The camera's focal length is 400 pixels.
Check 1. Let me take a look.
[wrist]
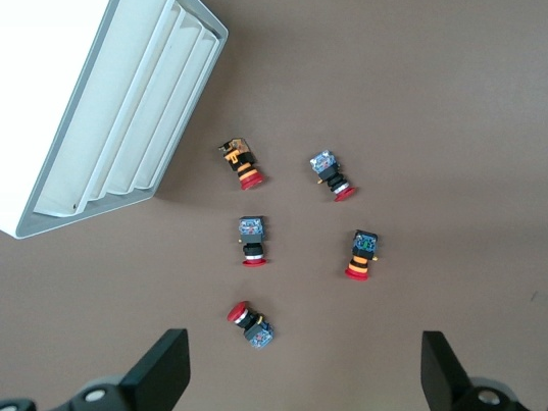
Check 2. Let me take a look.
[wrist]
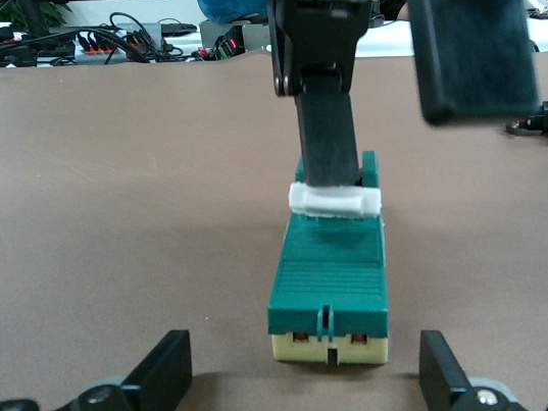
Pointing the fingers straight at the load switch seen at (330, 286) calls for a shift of 11 mm right and 33 mm up.
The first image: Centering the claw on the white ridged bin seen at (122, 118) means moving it 212 mm left and 131 mm up.
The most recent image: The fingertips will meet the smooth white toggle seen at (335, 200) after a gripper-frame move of 13 mm right, 63 mm up and 15 mm forward.
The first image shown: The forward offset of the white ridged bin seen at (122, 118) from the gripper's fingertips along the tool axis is 269 mm.
